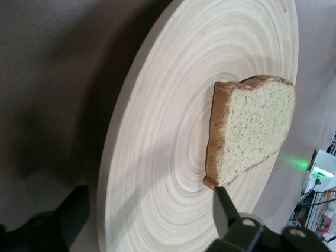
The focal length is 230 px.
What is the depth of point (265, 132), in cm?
26.9
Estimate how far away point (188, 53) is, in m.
0.154
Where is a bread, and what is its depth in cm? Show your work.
Position in the image: (256, 126)
Edge pixels: (245, 171), (256, 76)
Size in the image = √((256 - 245)² + (171 - 76)²) = 96 px
Physical size ≈ 11.0 cm
Distance from the camera = focal length × physical size / size in the image = 230 × 11.0 / 96 = 26.4 cm
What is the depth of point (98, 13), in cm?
13.1
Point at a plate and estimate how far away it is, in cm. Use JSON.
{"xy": [169, 124], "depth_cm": 17.2}
